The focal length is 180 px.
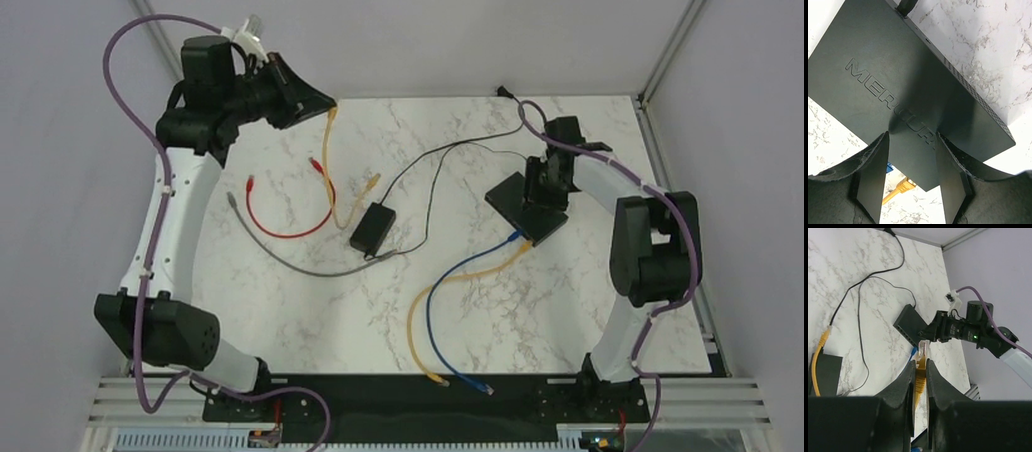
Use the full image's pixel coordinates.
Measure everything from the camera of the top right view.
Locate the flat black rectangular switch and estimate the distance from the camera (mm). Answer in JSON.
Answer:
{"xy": [881, 70], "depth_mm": 130}

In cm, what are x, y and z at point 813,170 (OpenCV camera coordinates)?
(-14.2, 7.7, 23.4)

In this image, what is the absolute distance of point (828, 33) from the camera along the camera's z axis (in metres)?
0.123

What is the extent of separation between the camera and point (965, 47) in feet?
0.457

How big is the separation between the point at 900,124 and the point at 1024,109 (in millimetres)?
106

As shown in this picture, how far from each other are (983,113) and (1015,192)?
100mm

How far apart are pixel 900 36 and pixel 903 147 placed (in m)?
0.091

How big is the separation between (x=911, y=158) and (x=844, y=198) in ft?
0.371

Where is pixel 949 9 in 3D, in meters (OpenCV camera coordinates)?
(0.021, -0.072, 0.129)

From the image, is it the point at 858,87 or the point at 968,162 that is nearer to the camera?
the point at 968,162

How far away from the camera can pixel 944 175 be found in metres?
0.109

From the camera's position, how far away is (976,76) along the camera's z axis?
0.149m

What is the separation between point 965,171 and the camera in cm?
7.4

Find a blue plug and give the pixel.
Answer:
(889,168)

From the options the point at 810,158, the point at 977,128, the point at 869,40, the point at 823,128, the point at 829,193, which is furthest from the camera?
the point at 810,158

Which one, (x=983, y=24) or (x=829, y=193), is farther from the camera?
(x=983, y=24)

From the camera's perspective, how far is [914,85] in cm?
13.2

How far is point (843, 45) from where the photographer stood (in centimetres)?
12.5

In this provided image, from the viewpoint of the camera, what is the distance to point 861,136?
6.38 inches
